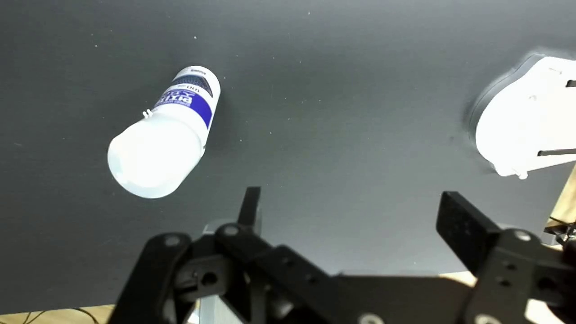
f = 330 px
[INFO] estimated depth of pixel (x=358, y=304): 74 mm
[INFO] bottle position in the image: (x=185, y=99)
